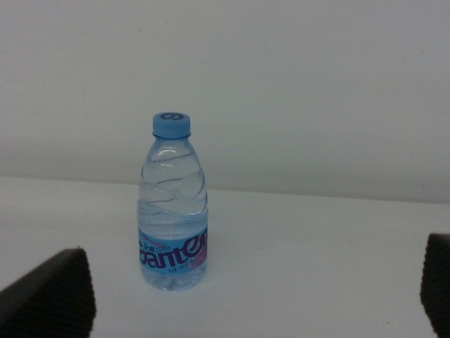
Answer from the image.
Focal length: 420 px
Say whether the bottle is left of the gripper. Return a boolean.
True
Along the approach vector, what's the offset from the TCP to the bottle? (Unit: mm) Number only.
232
